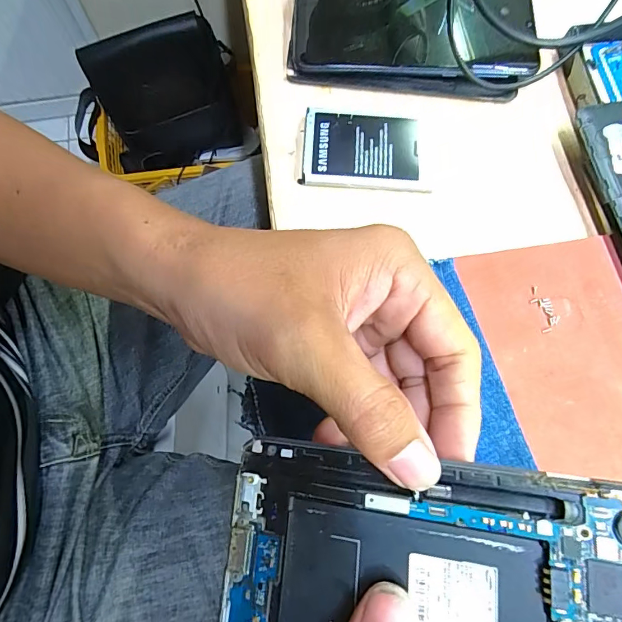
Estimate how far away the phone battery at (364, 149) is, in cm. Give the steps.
Endpoints: (299, 152), (430, 160)
Actual span ≈ 7.8 cm
Span in the image = √((430 - 299)² + (160 - 152)²) = 131 px
Focal length ≈ 420 px
Depth = focal length · actual span / span in the image = 420 · 7.8 / 131 = 25.0 cm
